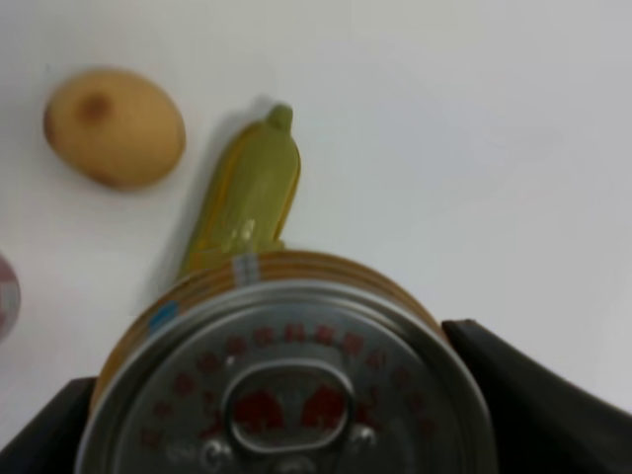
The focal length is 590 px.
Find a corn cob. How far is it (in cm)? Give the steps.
Position in the image: (248, 202)
Edge pixels: (210, 184), (288, 212)
Apparent span = √((288 − 210)² + (212 − 184)²) = 83 px
True span ≈ 4.6 cm
Depth = focal length × true span / apparent span = 590 × 4.6 / 83 = 32.7 cm
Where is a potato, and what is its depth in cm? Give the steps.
Position in the image: (114, 127)
Edge pixels: (84, 174), (147, 79)
Apparent span = √((147 − 84)² + (174 − 79)²) = 114 px
True span ≈ 6.1 cm
Depth = focal length × true span / apparent span = 590 × 6.1 / 114 = 31.6 cm
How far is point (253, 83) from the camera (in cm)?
35.7
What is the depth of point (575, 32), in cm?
38.1
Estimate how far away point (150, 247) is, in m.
0.34
